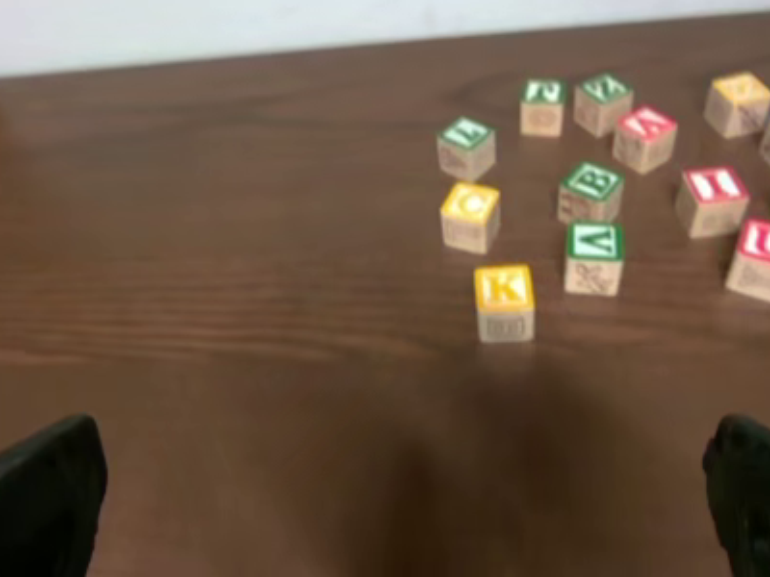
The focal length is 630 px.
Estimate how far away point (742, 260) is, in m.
0.337
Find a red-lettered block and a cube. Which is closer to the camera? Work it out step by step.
Red-lettered block: at (645, 137), depth ≈ 41.1 cm
Cube: at (769, 256), depth ≈ 33.1 cm
Comparison: 33.1 < 41.1
Answer: cube
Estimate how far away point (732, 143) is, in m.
0.439
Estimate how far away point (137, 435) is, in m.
0.341
